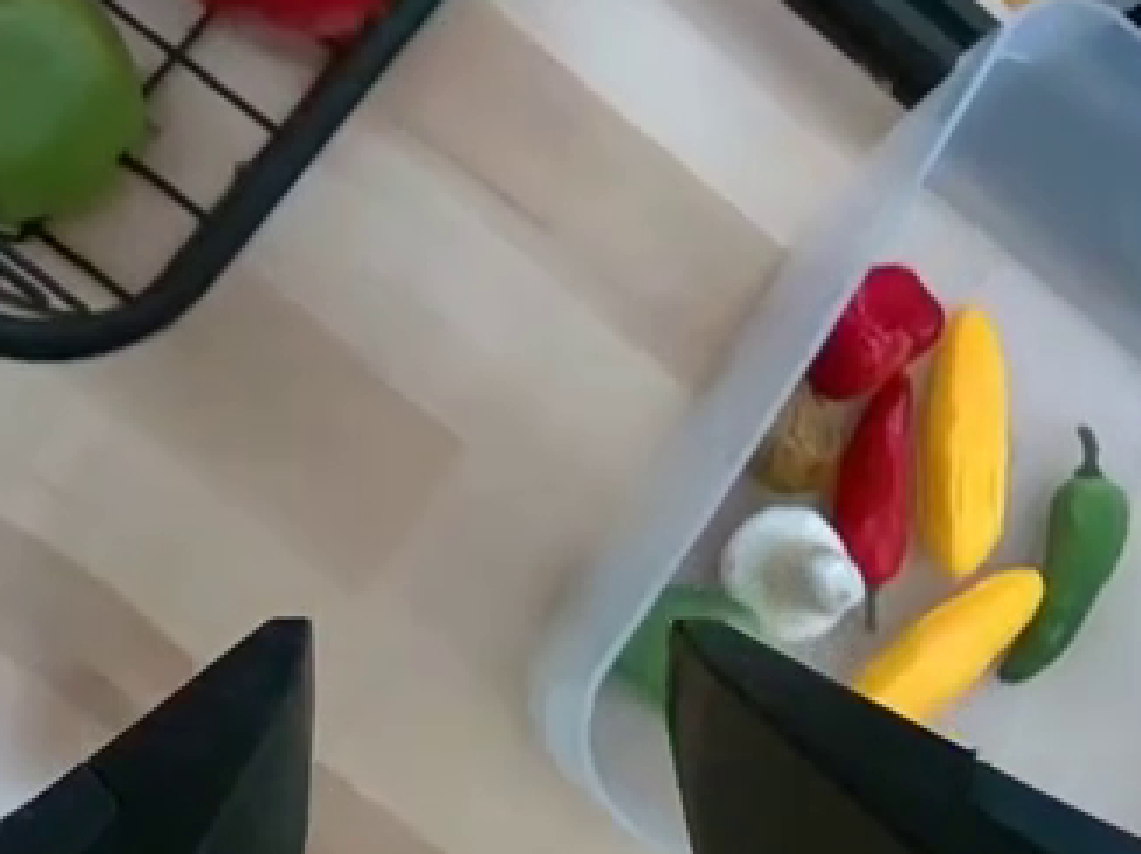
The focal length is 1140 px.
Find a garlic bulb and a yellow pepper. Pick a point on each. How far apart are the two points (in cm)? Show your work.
Garlic bulb: pixel (796, 575), depth ≈ 24.8 cm
Yellow pepper: pixel (964, 435), depth ≈ 26.4 cm
Difference across the image ≈ 5.5 cm
Depth difference = 26.4 - 24.8 = 1.6 cm
Straight-line distance = √(difference across the image² + depth difference²) = √(5.5² + 1.6²) = 5.7 cm
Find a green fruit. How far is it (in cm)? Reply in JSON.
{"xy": [1, 96], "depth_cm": 20.8}
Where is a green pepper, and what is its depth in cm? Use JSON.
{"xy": [1076, 547], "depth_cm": 27.0}
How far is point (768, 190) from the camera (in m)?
0.280
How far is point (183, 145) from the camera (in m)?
0.254
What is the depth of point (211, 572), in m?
0.246
